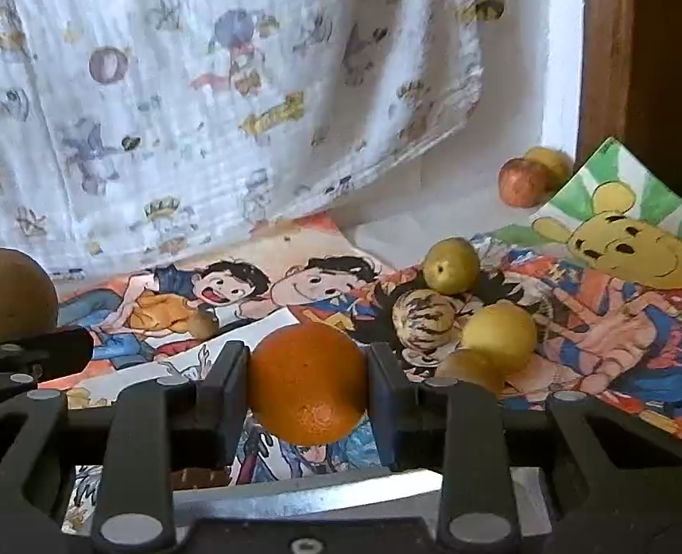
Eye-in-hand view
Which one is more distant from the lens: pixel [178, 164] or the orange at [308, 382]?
Pixel [178, 164] is deeper.
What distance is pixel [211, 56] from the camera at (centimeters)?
Close to 51.7 cm.
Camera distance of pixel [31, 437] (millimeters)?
About 74 mm.
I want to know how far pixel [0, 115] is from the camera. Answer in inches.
Maybe 17.9 in.
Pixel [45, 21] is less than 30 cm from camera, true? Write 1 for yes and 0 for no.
0
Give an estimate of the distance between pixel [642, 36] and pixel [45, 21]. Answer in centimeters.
~69.4 cm
